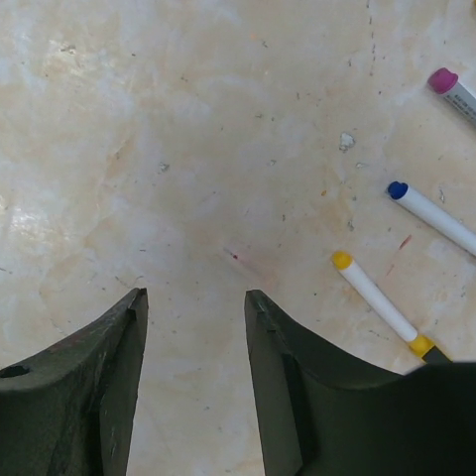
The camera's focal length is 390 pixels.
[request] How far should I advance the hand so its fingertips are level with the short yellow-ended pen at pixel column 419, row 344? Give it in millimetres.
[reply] 17
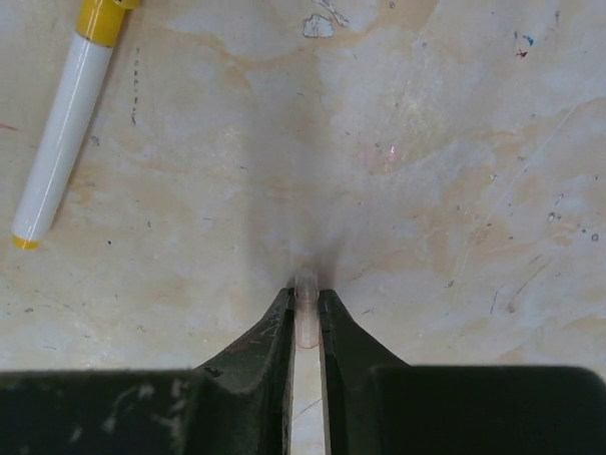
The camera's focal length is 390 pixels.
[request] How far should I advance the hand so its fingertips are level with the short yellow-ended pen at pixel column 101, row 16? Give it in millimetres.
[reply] 23
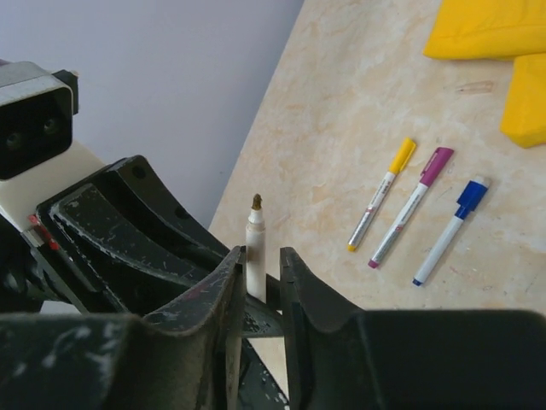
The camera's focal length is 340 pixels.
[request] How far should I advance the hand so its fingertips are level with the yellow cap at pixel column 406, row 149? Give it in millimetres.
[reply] 198
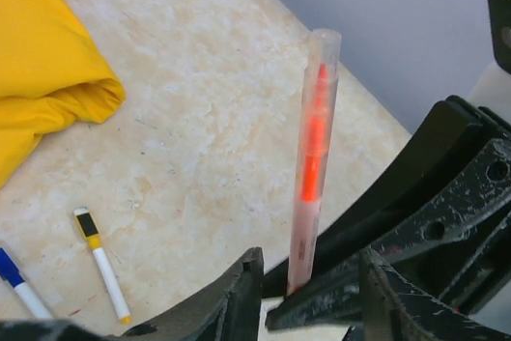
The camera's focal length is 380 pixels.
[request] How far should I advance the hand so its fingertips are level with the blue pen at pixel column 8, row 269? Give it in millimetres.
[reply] 69
